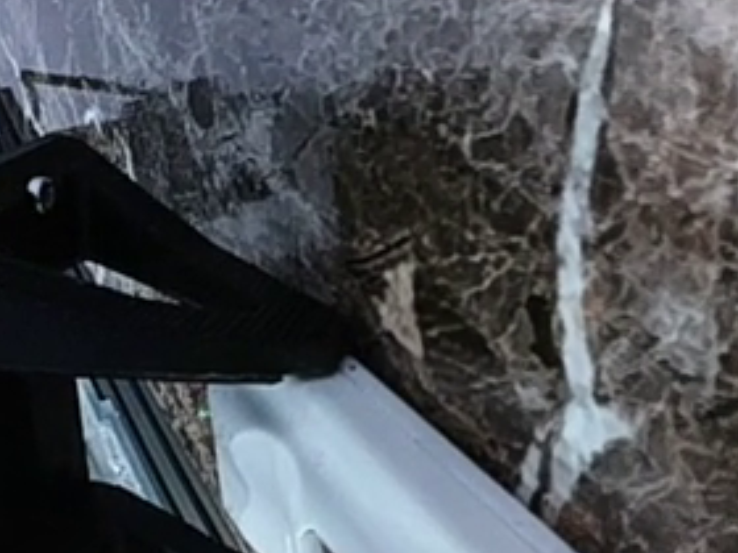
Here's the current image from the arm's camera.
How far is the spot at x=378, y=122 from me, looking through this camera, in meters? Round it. roughly 0.13 m
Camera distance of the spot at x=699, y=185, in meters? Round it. roughly 0.08 m
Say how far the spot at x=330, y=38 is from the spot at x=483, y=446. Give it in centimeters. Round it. roughly 6 cm
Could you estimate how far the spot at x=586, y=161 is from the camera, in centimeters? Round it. roughly 9 cm
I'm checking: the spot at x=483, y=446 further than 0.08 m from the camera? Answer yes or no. yes
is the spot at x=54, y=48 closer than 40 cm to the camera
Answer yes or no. yes
